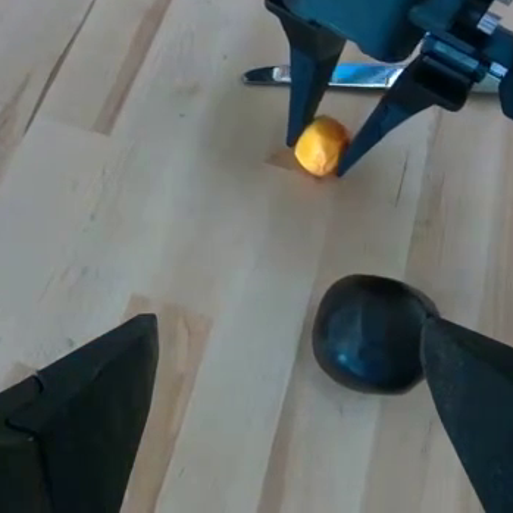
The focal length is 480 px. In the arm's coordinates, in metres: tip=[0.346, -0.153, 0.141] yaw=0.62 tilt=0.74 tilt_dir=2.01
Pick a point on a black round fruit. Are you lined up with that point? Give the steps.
Black round fruit: at (369, 332)
Spot straight below the gripper: (224, 391)
Offset right in the picture: about 0.053 m
Offset up in the picture: about 0.020 m
Picture right, in the arm's axes = (cos(yaw), sin(yaw)) = (cos(0.62), sin(0.62)) = (0.814, 0.581)
Picture up, in the arm's axes = (-sin(yaw), cos(yaw)) = (-0.581, 0.814)
Move = offset right * picture right + offset up * picture up = 0.053 * (0.814, 0.581) + 0.020 * (-0.581, 0.814) = (0.032, 0.047) m
New position = tip + move = (0.346, -0.153) + (0.032, 0.047) = (0.378, -0.106) m
Length of the move = sqrt(0.032^2 + 0.047^2) = 0.057 m
Lined up (within 0.02 m)? 0.057 >= 0.02, so no
